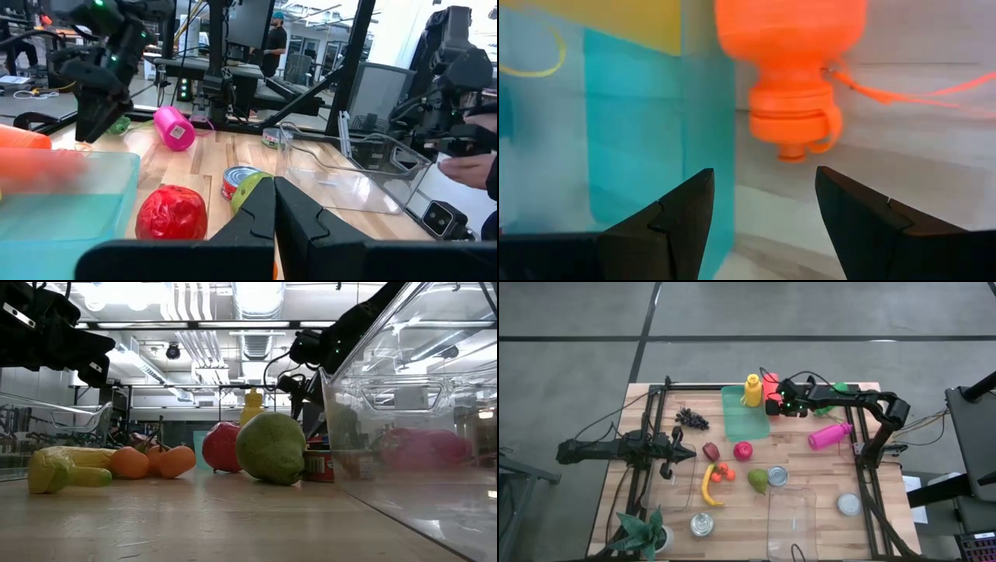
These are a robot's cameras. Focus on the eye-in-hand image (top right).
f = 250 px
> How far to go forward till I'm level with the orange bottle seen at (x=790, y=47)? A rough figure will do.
27 millimeters
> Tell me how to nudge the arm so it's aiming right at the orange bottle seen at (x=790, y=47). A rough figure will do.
right 10 millimeters; up 55 millimeters
